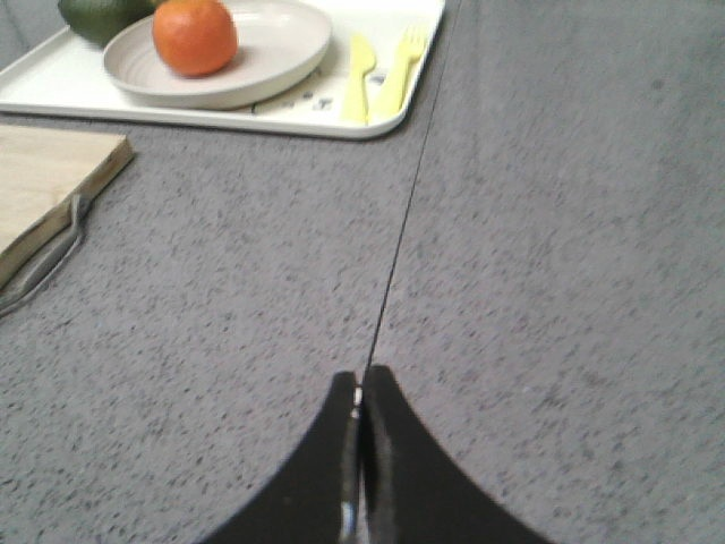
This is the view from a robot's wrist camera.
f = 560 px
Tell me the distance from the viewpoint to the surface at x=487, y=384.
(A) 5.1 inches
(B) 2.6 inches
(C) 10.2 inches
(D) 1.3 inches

(C)

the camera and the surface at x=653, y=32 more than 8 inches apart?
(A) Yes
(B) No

(A)

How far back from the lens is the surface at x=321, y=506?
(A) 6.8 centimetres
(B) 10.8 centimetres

(A)

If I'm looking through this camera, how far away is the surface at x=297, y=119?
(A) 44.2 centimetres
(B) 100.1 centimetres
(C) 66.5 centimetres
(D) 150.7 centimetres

(A)

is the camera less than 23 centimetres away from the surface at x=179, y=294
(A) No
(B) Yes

(A)

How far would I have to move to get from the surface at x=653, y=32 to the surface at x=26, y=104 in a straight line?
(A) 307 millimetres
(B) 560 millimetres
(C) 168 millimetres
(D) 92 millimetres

(B)

